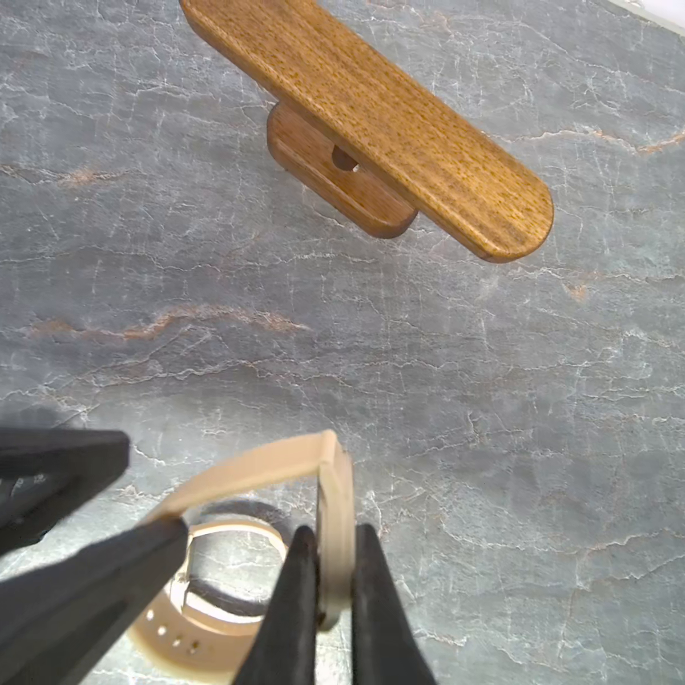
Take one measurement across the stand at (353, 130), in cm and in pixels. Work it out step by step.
True size ≈ 9.3 cm
Edges: (309, 187), (402, 69)
Apparent size = √((402 − 309)² + (187 − 69)²) = 150 px
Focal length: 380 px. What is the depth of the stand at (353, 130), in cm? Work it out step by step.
Depth = focal length × true size ÷ apparent size = 380 × 9.3 ÷ 150 = 23.6 cm
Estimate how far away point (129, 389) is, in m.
0.243
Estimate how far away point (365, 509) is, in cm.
24.9
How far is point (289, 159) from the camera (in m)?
0.281
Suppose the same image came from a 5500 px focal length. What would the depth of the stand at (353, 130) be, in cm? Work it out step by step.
Depth = focal length × true size ÷ apparent size = 5500 × 9.3 ÷ 150 = 341.0 cm
